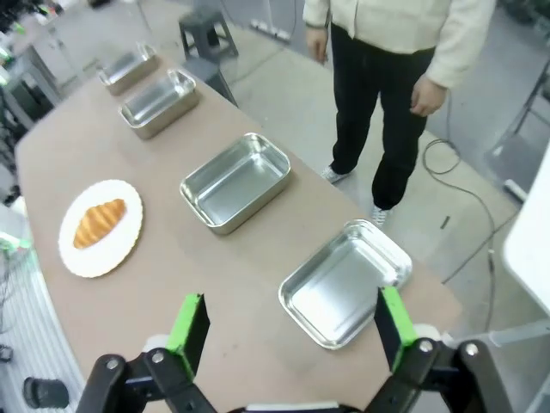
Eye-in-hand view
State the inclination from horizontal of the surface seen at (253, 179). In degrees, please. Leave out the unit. 1
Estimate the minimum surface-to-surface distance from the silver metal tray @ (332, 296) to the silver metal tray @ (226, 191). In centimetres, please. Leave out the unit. 12.5
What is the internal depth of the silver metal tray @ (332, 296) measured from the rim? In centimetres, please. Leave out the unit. 5.1
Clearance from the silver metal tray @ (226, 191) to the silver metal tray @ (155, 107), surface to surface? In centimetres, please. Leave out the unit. 19.4
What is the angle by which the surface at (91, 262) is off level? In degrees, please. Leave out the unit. 7
